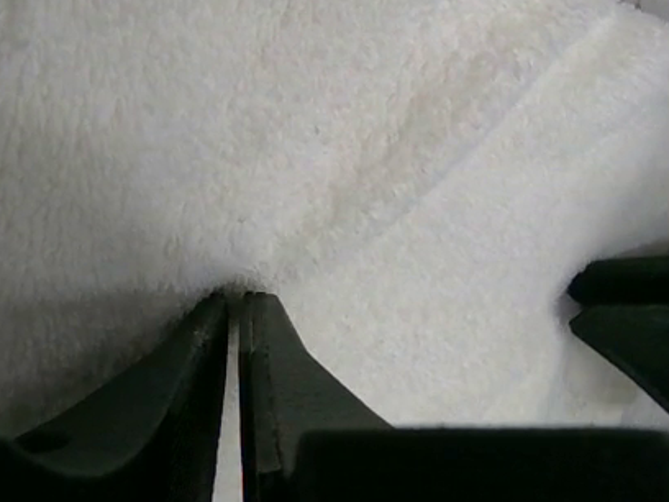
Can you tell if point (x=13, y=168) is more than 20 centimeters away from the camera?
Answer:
no
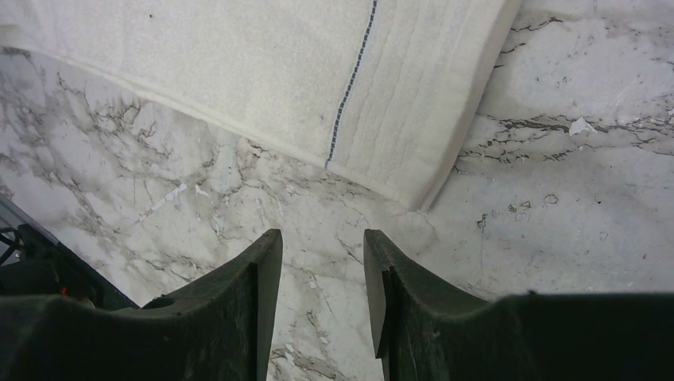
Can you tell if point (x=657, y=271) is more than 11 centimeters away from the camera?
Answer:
yes
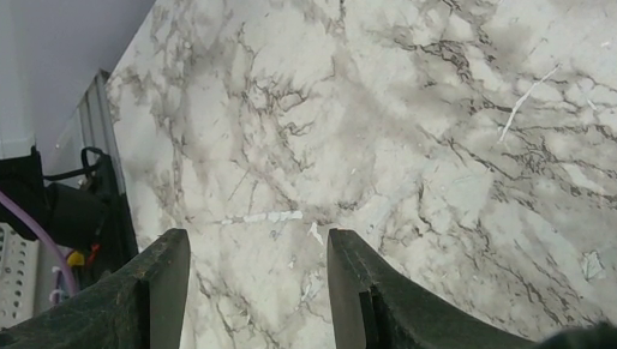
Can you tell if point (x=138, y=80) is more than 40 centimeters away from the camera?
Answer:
yes
